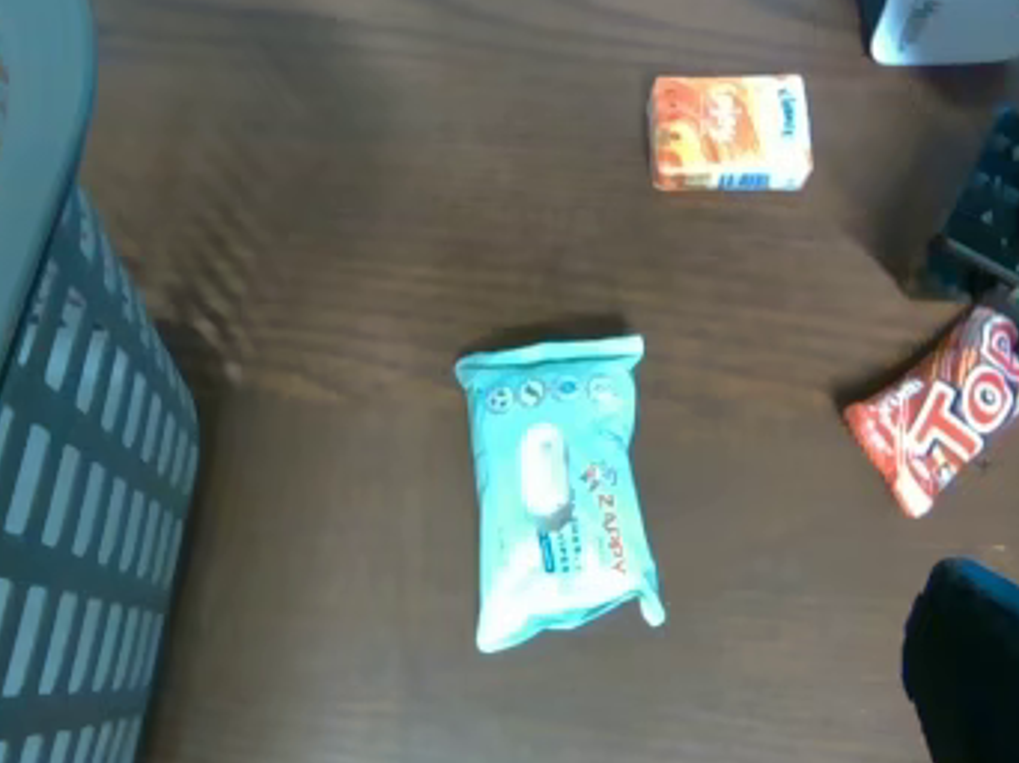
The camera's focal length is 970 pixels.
How wide should I open the fingers to get around the orange box? In inches, please. Format: JSON
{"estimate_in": 3.0}
Need depth of the orange box from the camera. In inches, please. Format: JSON
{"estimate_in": 18.7}
